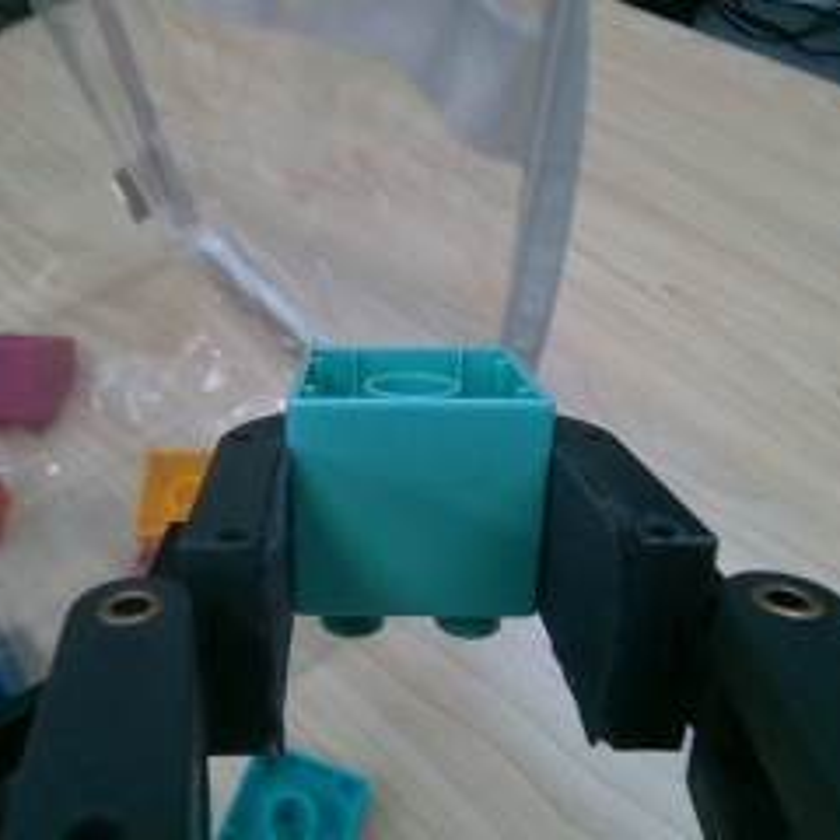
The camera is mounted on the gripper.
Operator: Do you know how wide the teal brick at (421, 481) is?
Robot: around 2.9 centimeters
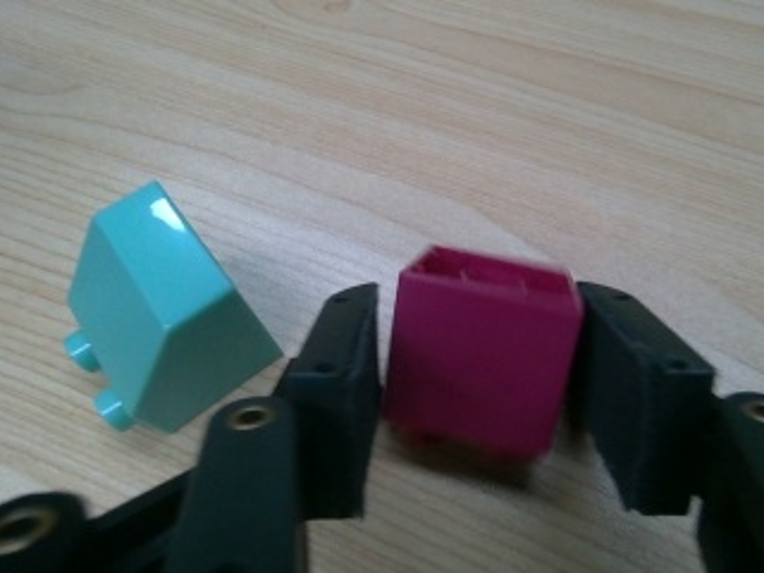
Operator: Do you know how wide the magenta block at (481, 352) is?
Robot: around 2.9 centimeters
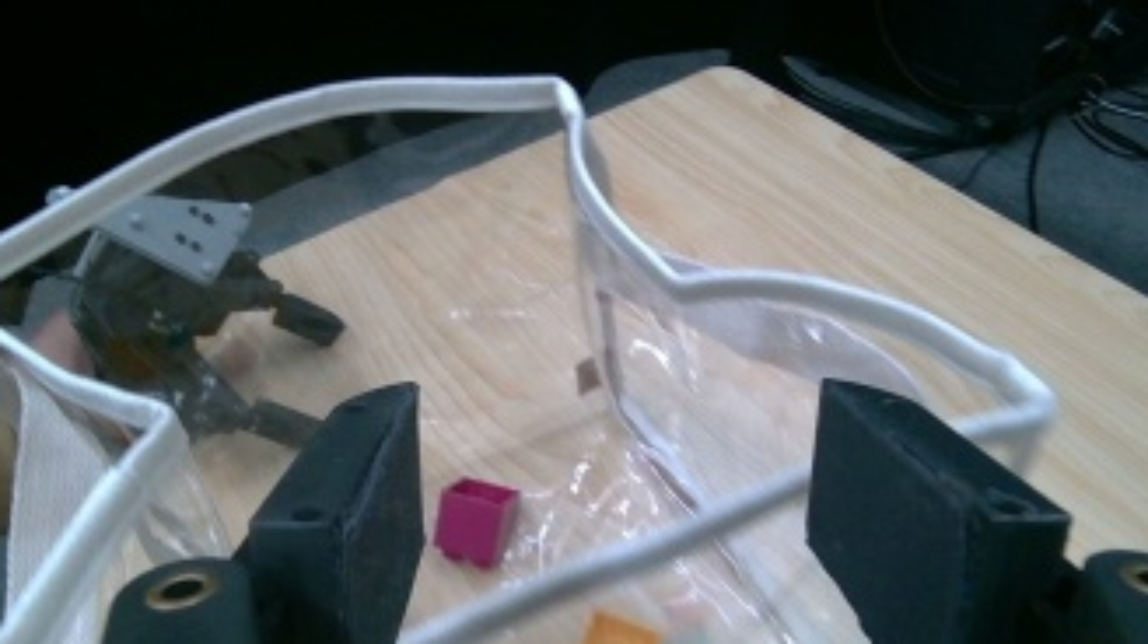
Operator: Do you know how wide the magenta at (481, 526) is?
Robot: around 3.5 centimeters
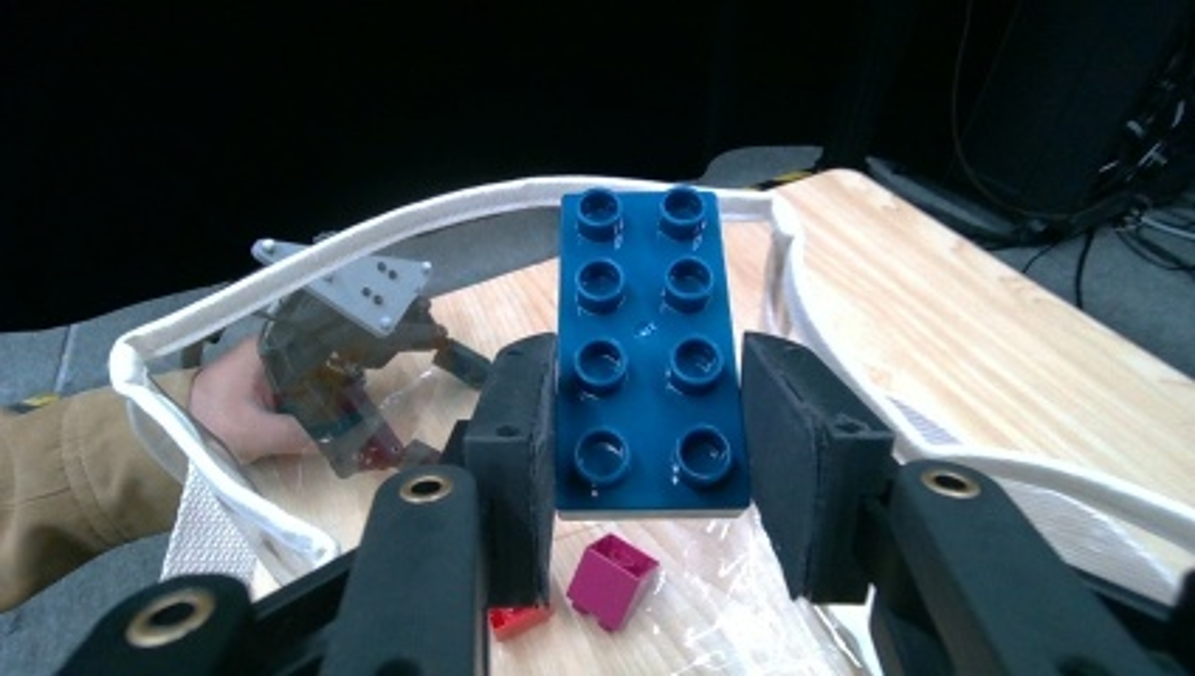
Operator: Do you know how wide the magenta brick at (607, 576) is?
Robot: around 3.5 centimeters
